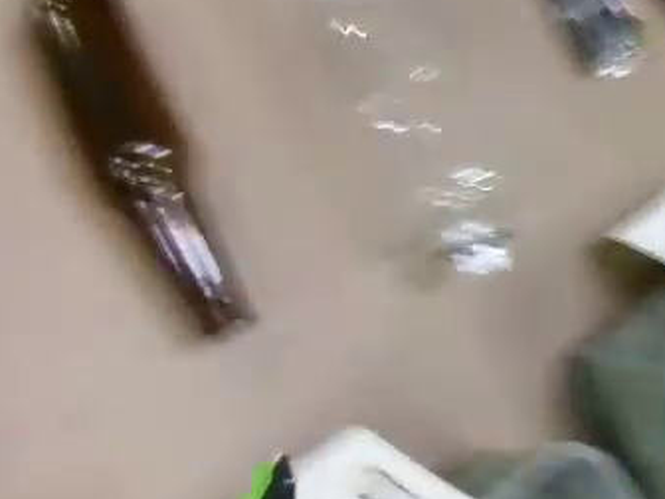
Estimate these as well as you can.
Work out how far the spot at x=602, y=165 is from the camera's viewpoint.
~523 millimeters
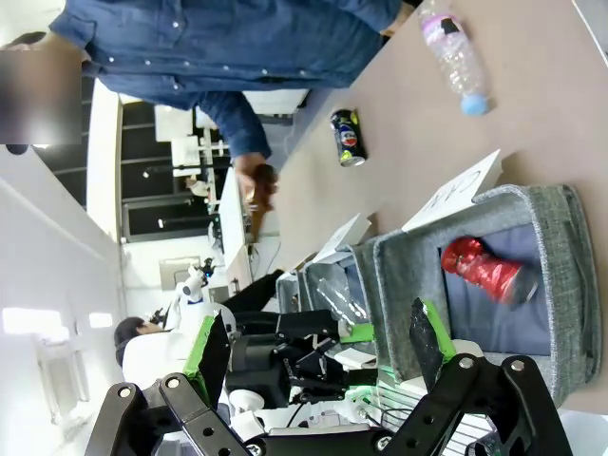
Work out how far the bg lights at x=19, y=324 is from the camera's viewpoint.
~1882 millimeters
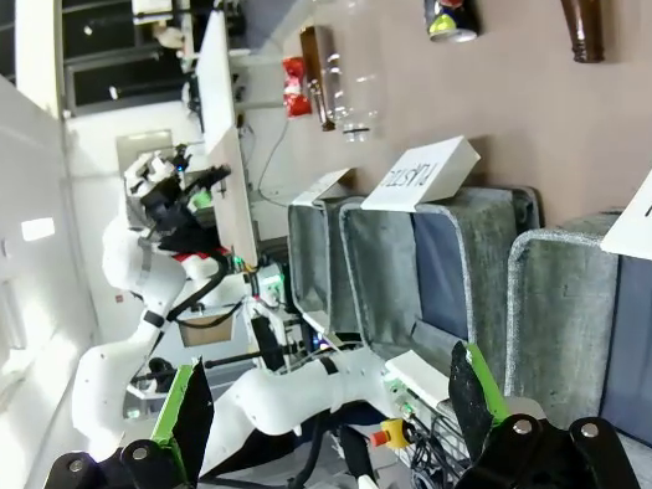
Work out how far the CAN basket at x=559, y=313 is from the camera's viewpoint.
~346 millimeters
